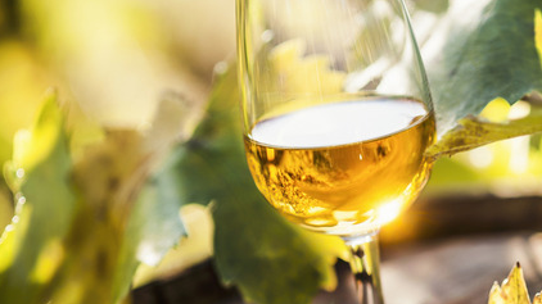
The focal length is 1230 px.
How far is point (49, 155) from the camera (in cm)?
52.0
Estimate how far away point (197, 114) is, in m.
0.568
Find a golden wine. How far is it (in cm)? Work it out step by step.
Pixel: (343, 162)
Edges: (252, 173), (430, 144)
Apparent span = √((430 − 252)² + (173 − 144)²) = 180 px
Actual span ≈ 6.4 cm
Distance = focal length × actual span ÷ apparent span = 1230 × 6.4 ÷ 180 = 43.7 cm
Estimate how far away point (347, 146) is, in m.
0.418
